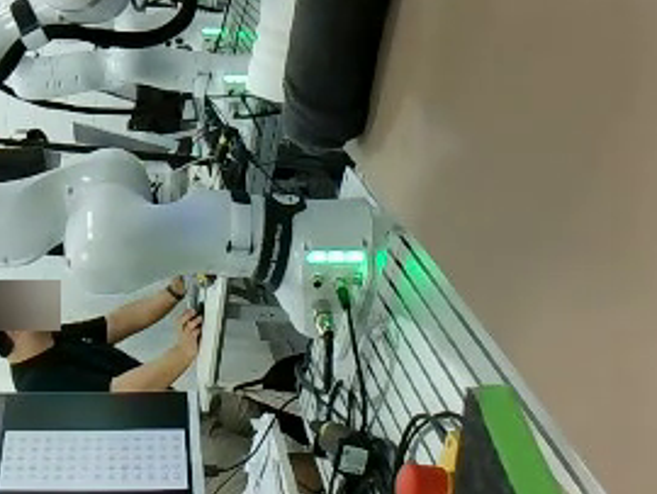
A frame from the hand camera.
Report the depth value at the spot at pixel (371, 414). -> 108.5 cm
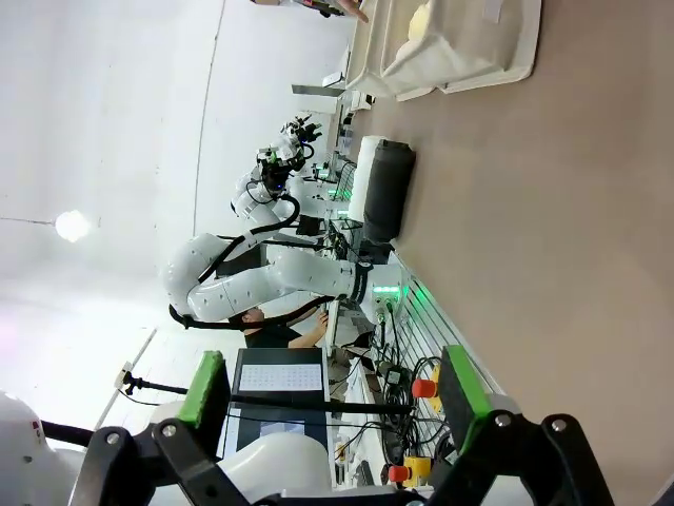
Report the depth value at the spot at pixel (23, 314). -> 329.4 cm
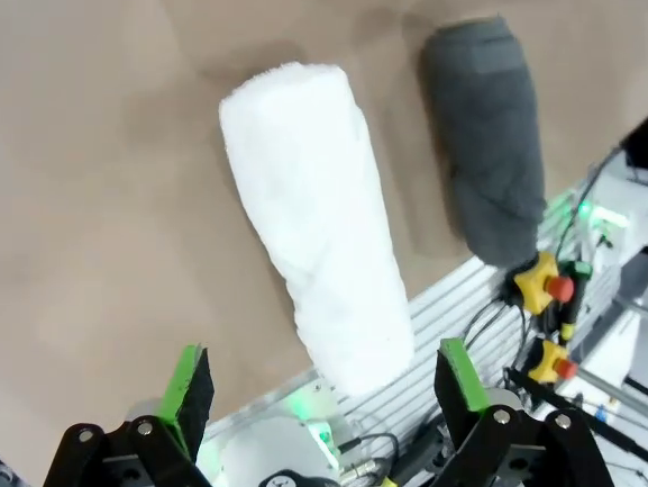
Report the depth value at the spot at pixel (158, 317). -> 27.2 cm
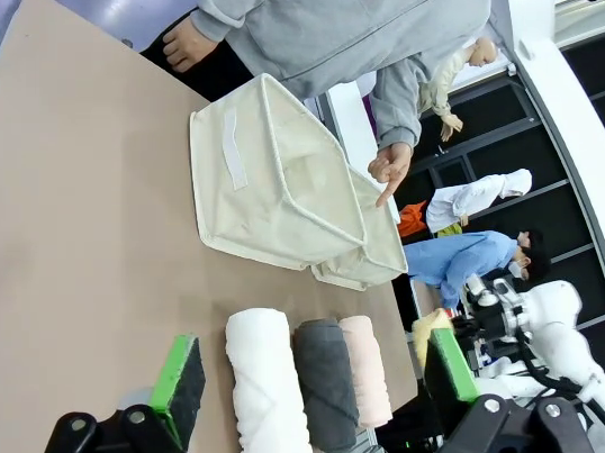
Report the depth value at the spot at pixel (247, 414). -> 42.2 cm
